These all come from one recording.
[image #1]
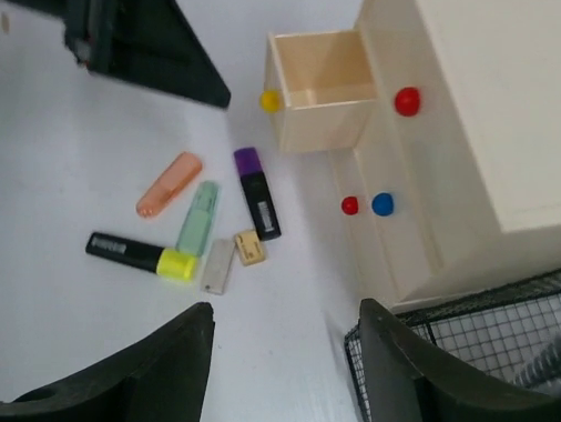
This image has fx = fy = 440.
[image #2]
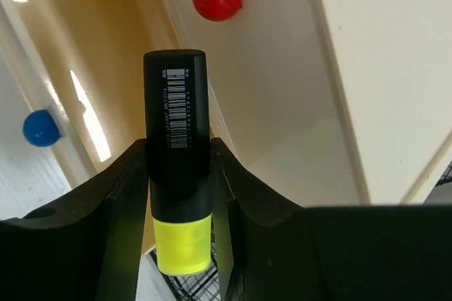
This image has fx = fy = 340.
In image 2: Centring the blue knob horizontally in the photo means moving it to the right.
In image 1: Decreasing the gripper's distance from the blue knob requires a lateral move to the right.
